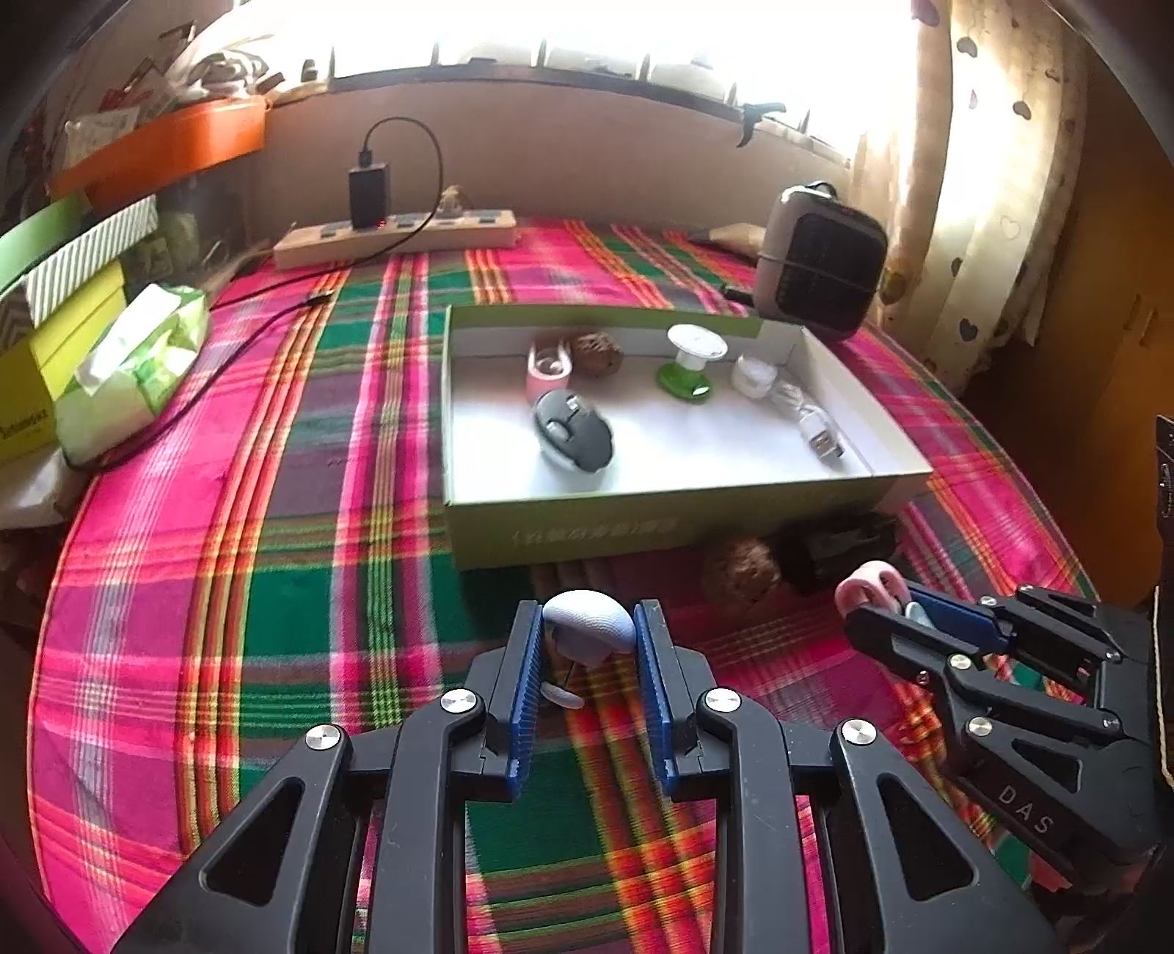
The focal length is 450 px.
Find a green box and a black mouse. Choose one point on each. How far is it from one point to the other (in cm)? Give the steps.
Green box: pixel (723, 465), depth ~ 21.7 cm
Black mouse: pixel (572, 432), depth ~ 18.6 cm
Difference across the image ~ 7.5 cm
Depth difference = 21.7 - 18.6 = 3.1 cm
Straight-line distance = sqrt(difference across the image**2 + depth difference**2) = sqrt(7.5**2 + 3.1**2) = 8.1 cm
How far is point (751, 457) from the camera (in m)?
0.226
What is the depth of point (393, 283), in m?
0.317
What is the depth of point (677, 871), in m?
0.099
